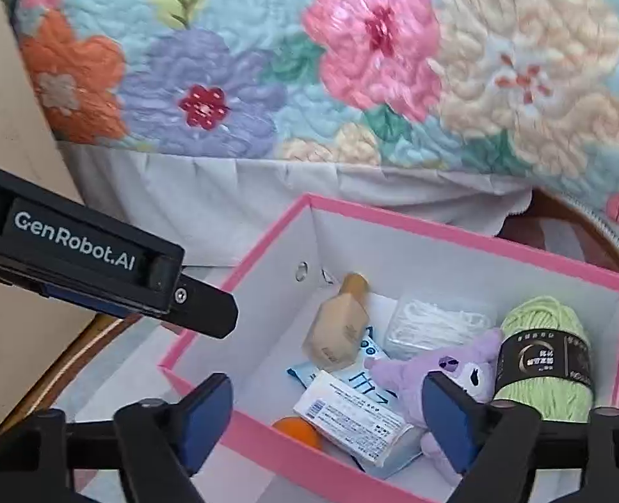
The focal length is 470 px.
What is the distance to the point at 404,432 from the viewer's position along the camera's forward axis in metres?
0.32

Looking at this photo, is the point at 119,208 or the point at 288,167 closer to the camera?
the point at 288,167

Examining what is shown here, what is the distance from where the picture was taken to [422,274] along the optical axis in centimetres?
41.0

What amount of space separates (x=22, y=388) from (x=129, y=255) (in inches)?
16.63

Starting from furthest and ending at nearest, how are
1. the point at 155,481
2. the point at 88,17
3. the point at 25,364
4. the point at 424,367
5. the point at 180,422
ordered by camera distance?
1. the point at 25,364
2. the point at 88,17
3. the point at 424,367
4. the point at 180,422
5. the point at 155,481

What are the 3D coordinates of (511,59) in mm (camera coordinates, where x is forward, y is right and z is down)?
(265, 126, -123)

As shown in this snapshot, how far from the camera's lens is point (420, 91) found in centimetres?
35.1

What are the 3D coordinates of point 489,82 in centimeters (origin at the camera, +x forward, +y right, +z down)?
(29.4, 12.1, -11.6)

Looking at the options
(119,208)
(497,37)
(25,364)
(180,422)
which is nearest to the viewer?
(180,422)

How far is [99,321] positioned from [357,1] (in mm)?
422

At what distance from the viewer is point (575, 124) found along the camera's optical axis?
0.862 ft

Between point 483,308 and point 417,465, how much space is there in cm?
14.7

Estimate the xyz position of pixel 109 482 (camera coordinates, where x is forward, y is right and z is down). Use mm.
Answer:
(343, -171, 193)

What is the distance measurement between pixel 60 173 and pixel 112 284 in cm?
36.8

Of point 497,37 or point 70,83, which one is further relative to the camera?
point 70,83

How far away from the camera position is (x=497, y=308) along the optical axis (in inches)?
15.13

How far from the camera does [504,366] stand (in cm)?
32.5

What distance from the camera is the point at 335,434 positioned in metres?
0.33

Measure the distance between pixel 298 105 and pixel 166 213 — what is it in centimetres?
18.6

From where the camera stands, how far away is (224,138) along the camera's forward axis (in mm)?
457

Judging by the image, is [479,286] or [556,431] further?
[479,286]

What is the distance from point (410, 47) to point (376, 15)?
5.0 cm

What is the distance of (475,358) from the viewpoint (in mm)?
336
